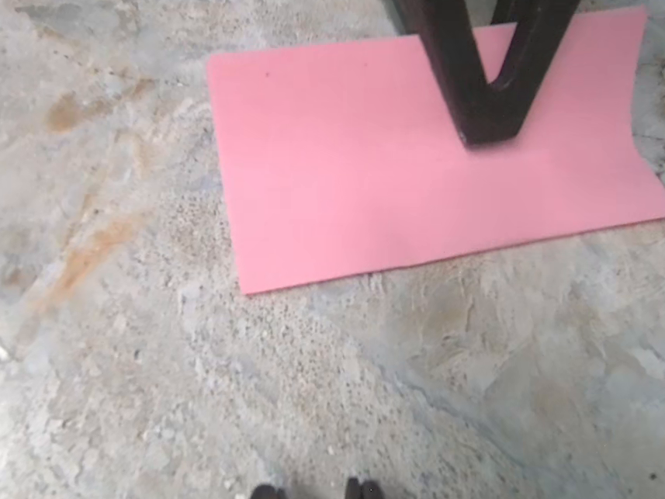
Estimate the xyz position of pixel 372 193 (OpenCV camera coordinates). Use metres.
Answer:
(0.010, -0.014, 0.138)

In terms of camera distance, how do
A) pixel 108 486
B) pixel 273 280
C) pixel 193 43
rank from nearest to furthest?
pixel 108 486, pixel 273 280, pixel 193 43

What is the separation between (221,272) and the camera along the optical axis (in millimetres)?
124

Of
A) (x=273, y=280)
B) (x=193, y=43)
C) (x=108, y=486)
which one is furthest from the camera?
(x=193, y=43)

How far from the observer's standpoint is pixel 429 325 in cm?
12.4

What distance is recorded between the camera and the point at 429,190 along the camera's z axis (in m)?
0.140

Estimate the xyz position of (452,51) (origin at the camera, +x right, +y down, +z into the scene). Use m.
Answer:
(0.029, -0.045, 0.127)

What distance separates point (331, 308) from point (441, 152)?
54 mm

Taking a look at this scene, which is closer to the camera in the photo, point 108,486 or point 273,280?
point 108,486

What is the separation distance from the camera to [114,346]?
11.4cm

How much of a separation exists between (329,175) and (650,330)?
8.5 cm

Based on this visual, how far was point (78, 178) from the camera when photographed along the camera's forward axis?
0.436 ft

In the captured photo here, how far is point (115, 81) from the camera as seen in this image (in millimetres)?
149

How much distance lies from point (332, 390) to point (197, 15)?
0.120 m

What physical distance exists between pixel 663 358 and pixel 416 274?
60mm

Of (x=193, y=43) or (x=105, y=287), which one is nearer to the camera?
(x=105, y=287)

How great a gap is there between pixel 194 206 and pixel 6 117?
6.1cm

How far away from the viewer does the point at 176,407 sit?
10.9cm

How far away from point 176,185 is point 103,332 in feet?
0.129

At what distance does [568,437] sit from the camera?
0.118 meters

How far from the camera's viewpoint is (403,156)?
0.470 ft

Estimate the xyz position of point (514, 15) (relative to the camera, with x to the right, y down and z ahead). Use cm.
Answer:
(4.7, -5.7, 13.6)

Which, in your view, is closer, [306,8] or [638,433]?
[638,433]
